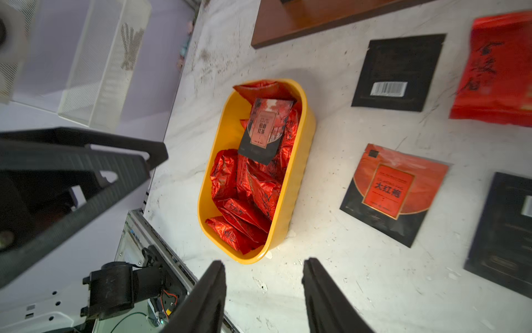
Give the barcode label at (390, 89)'s location relative to the fingertip point as (x, y, z) in metres; axes follow the camera with x forward, y right, z down.
Answer:
[0.138, 0.160, -0.136]
